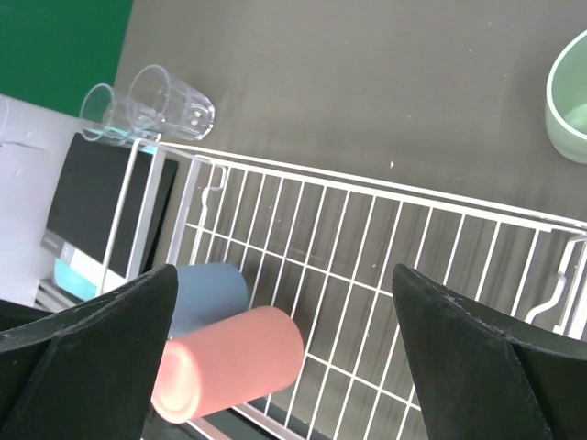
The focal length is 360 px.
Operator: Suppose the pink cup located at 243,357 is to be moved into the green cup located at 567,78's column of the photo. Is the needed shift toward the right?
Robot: Yes
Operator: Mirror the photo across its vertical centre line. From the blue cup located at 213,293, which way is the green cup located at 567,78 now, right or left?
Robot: Left
